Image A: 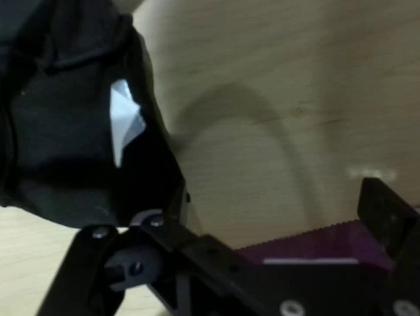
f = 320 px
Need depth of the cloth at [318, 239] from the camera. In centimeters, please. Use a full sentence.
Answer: The depth at the cloth at [318, 239] is 21.1 centimetres.
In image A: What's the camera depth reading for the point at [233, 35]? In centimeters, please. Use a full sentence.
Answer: The camera is separated from the point at [233, 35] by 16.7 centimetres.
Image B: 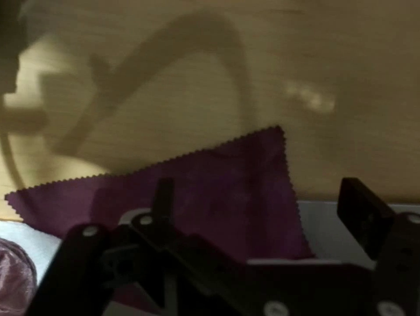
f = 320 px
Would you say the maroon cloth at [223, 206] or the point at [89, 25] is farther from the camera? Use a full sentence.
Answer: Measured from the camera, the farther of the maroon cloth at [223, 206] and the point at [89, 25] is the maroon cloth at [223, 206].
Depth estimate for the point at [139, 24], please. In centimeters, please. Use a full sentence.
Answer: From where the picture was taken, the point at [139, 24] is about 14.3 centimetres away.
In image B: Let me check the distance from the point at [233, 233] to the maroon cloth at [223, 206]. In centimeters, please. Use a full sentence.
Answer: In the real scene, the point at [233, 233] and the maroon cloth at [223, 206] are separated by 2.0 centimetres, point to point.
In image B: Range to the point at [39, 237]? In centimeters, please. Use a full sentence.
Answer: As far as I can tell, the point at [39, 237] is 20.2 centimetres from the camera.
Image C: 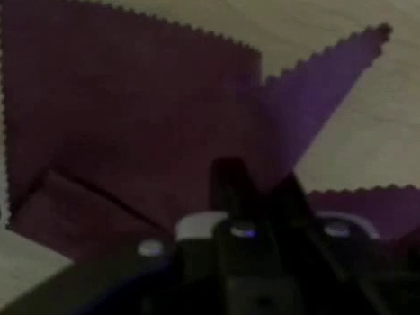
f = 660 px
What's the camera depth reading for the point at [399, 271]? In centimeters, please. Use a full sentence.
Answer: The depth of the point at [399, 271] is 11.4 centimetres.
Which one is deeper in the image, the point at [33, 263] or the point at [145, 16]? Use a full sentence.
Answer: As for the point at [145, 16] and the point at [33, 263], the farther away is the point at [33, 263].
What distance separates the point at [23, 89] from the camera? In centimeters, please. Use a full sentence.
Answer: The distance from the camera to the point at [23, 89] comes out to 21.0 centimetres.
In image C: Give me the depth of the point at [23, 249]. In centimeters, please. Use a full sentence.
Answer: Seen from the camera, the point at [23, 249] lies at a depth of 25.9 centimetres.
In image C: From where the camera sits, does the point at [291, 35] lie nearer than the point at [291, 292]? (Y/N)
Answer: N.
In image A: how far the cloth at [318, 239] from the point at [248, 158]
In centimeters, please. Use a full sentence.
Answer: Going straight from the cloth at [318, 239] to the point at [248, 158] covers 7.4 centimetres.
